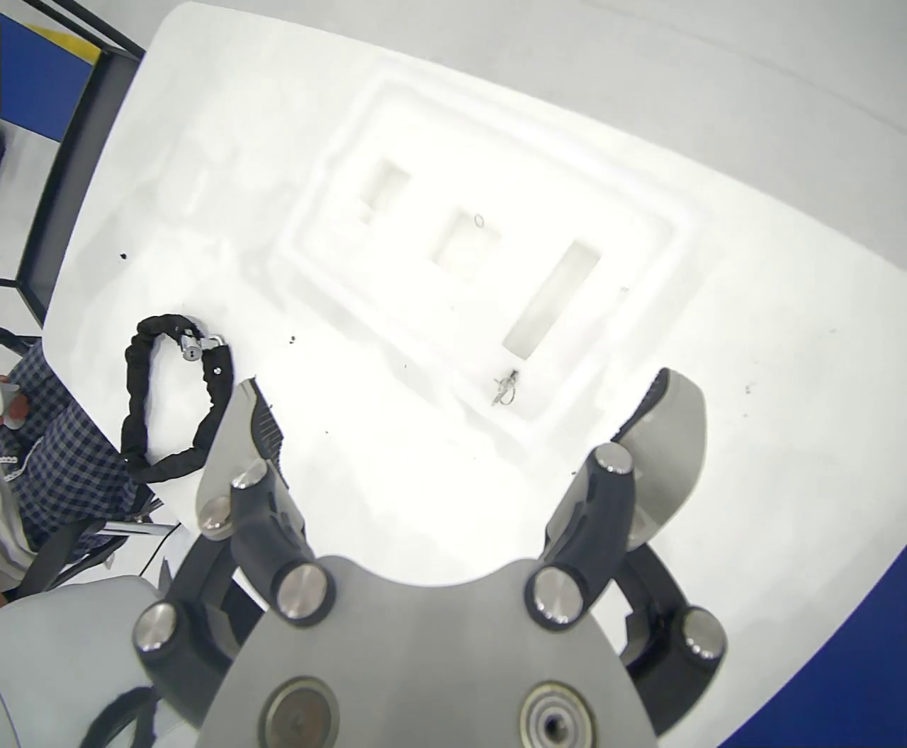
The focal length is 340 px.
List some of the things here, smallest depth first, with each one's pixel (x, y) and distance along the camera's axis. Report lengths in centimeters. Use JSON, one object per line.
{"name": "white foam tray", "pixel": [500, 253], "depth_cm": 26.9}
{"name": "silver padlock", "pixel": [191, 348], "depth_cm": 35.6}

